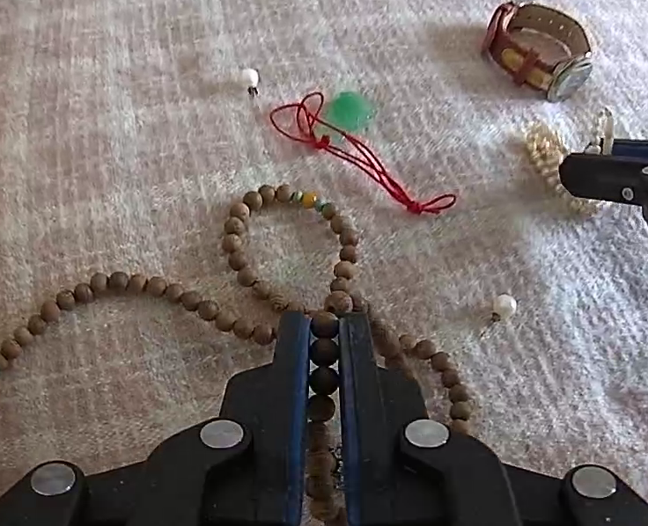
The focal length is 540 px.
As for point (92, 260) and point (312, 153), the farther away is point (312, 153).
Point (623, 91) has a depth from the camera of 26.1 centimeters.
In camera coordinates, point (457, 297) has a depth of 19.1 centimeters.
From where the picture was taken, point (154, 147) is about 19.9 centimeters away.
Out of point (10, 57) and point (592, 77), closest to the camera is point (10, 57).
